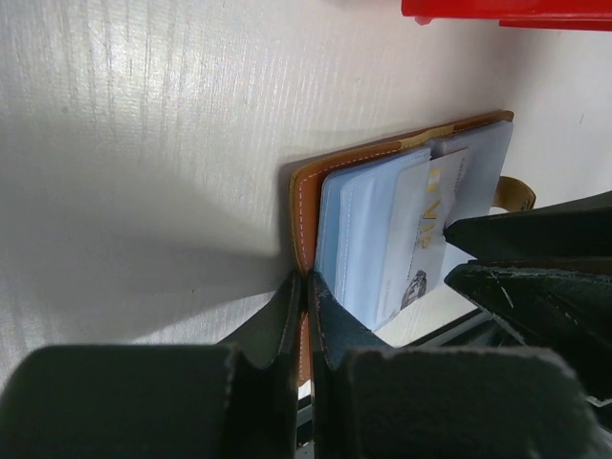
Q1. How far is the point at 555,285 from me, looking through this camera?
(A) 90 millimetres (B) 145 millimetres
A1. (B) 145 millimetres

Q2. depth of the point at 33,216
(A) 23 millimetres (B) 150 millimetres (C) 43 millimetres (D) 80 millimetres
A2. (D) 80 millimetres

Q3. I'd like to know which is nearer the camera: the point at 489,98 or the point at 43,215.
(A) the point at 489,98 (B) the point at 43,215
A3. (B) the point at 43,215

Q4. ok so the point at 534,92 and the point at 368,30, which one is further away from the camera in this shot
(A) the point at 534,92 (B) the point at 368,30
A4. (A) the point at 534,92

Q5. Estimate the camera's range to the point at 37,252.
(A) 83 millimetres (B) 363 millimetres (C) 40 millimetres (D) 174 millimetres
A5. (A) 83 millimetres

